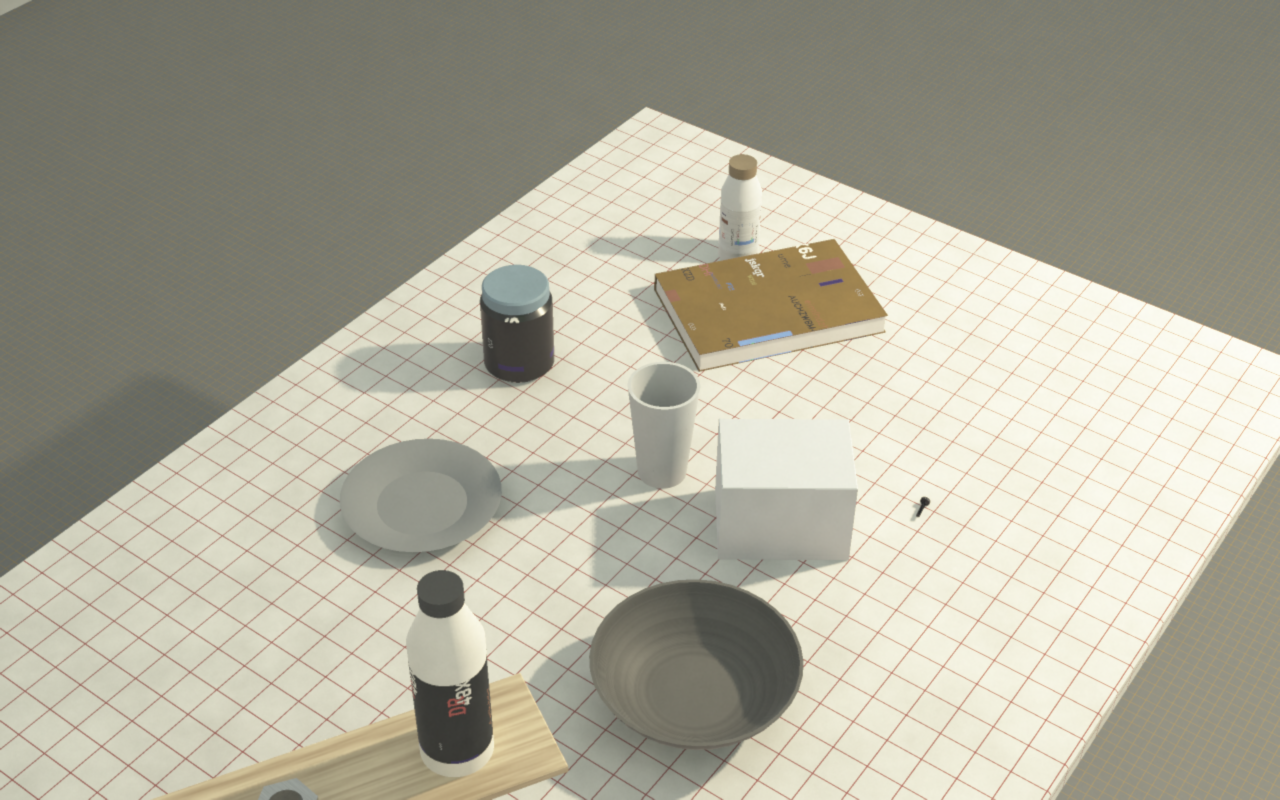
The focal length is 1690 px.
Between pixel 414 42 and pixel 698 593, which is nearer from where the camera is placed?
pixel 698 593

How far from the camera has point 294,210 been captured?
3051 mm

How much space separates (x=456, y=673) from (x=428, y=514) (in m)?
0.46

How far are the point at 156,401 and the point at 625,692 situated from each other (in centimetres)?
149.2

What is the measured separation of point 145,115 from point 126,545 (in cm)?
195.1

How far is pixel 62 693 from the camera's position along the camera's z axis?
55.15 inches

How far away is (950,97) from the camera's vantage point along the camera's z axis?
132.11 inches

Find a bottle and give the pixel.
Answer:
(449, 678)

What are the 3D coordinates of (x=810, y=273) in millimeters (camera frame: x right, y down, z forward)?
(181, -134, 1800)

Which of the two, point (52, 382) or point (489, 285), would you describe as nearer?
point (489, 285)

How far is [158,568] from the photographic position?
150.6cm

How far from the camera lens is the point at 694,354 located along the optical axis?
1722 millimetres

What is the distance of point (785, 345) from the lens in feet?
5.68

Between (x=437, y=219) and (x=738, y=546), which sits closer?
(x=738, y=546)

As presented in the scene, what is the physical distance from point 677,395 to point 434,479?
9.50 inches

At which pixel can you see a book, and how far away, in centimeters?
[768,304], 175.9 centimeters

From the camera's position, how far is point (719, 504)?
1.50m

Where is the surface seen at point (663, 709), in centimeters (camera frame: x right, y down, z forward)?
(1.9, 25.4, 138.7)

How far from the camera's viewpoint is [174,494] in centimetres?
157.6
